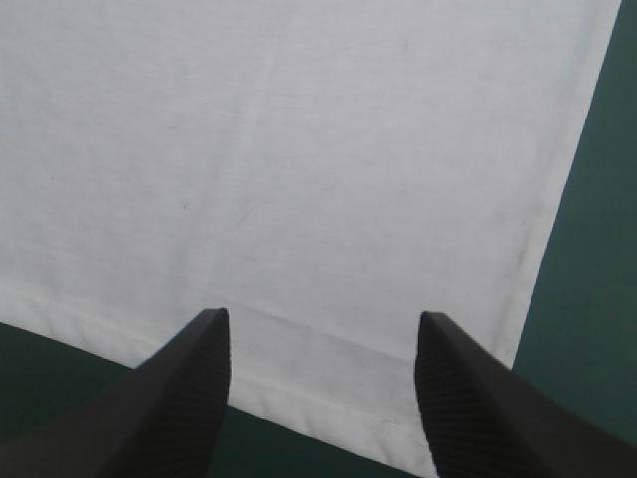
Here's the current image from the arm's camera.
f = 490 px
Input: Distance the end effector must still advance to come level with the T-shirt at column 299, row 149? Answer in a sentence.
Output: In the pointing direction, the distance still to close between the jaws and the T-shirt at column 299, row 149 is 15.8 cm.
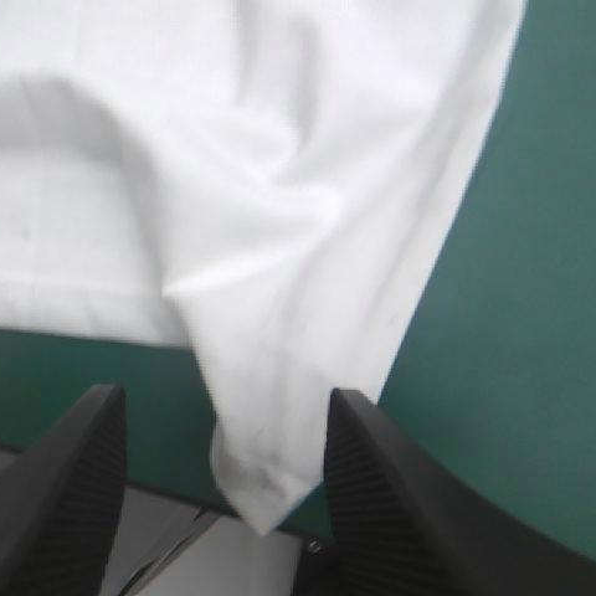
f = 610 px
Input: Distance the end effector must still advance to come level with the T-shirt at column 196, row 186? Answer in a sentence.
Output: In the pointing direction, the distance still to close between the jaws and the T-shirt at column 196, row 186 is 10.3 cm.
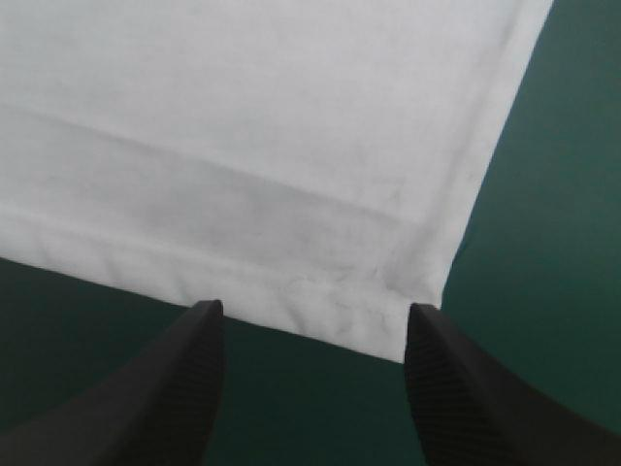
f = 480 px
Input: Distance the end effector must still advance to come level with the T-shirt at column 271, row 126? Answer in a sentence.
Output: In the pointing direction, the distance still to close between the jaws and the T-shirt at column 271, row 126 is 5.7 cm.
